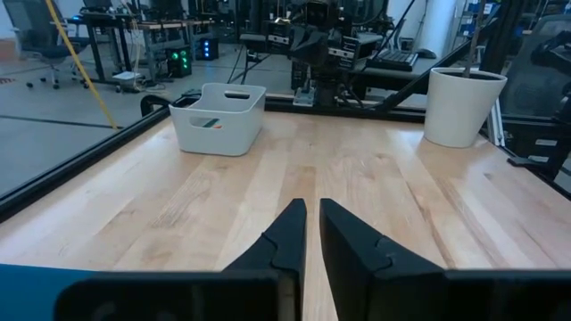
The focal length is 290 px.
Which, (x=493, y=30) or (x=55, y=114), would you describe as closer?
(x=493, y=30)

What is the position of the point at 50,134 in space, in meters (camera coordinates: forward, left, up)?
(2.667, 2.217, 0.270)

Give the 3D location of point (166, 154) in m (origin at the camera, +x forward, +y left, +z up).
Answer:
(0.506, 0.213, 0.015)

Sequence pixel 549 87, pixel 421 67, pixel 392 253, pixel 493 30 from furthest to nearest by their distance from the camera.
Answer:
pixel 549 87
pixel 421 67
pixel 493 30
pixel 392 253

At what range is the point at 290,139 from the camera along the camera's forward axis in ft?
1.940

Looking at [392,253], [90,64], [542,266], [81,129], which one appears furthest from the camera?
[90,64]

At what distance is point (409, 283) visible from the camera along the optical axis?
4.5 cm

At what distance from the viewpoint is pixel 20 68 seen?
4.301 metres

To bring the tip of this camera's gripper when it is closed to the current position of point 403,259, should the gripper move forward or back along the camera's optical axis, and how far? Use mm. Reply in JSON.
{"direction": "back", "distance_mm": 48}

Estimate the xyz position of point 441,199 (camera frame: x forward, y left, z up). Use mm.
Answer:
(418, -223, -53)

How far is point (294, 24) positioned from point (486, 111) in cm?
40.5

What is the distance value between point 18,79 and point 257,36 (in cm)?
496.8

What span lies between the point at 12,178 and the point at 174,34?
3.676 meters

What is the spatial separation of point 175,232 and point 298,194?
17.0cm

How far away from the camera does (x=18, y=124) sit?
2.824 metres

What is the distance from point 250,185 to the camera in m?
0.429

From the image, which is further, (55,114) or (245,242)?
(55,114)

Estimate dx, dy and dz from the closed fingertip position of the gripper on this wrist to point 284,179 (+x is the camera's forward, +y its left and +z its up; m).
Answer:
(0.340, 0.016, -0.007)

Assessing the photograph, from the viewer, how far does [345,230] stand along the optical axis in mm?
78

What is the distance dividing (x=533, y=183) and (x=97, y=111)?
385.4 cm

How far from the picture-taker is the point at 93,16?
3813mm

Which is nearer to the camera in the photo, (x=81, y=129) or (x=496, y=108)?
(x=496, y=108)

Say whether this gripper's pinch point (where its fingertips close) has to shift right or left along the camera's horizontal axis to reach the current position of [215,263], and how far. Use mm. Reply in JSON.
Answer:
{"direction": "left", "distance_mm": 84}

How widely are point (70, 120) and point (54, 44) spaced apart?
192.6cm

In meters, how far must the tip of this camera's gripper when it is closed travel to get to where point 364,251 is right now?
0.044

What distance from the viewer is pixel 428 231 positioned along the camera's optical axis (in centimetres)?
35.3

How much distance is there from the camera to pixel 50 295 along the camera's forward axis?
20.6cm
